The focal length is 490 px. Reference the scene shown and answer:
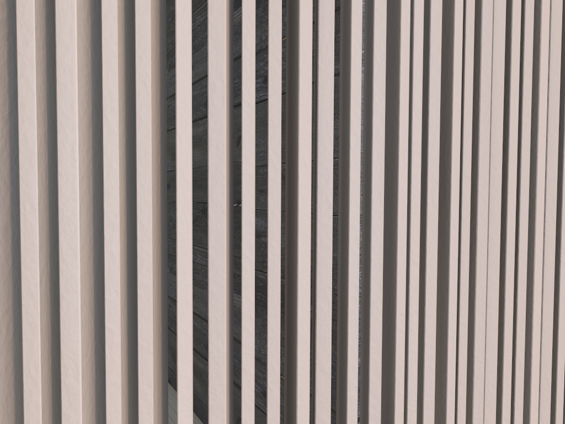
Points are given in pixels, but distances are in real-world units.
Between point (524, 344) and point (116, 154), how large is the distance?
1.95 ft

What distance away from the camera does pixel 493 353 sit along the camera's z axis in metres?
0.62

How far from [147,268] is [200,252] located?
1.70 meters

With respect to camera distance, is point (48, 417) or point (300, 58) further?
point (300, 58)

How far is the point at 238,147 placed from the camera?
1.72m

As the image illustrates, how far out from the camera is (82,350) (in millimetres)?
378

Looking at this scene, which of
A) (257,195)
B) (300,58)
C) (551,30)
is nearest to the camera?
(300,58)

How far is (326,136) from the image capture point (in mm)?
482

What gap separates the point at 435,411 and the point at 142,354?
0.40 metres

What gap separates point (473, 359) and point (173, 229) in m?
1.95

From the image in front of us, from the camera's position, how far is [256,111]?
159 cm

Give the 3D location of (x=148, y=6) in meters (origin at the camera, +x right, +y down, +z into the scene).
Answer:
(-0.11, -0.16, 0.39)

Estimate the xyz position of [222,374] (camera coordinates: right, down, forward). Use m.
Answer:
(-0.05, 0.14, 0.43)

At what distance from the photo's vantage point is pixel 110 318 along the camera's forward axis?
1.27ft

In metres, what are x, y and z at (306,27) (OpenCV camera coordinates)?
(0.02, -0.17, 0.46)

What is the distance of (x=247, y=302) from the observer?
0.45 m

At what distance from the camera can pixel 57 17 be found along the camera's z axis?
1.19ft

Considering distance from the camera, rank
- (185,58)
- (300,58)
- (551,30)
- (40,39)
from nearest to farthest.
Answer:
(40,39)
(185,58)
(300,58)
(551,30)

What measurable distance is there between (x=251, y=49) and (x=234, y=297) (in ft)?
4.64

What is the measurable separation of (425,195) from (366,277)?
0.39ft

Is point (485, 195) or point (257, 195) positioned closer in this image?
point (485, 195)

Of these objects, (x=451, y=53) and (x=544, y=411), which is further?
(x=544, y=411)

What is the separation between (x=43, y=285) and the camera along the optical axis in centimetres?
37
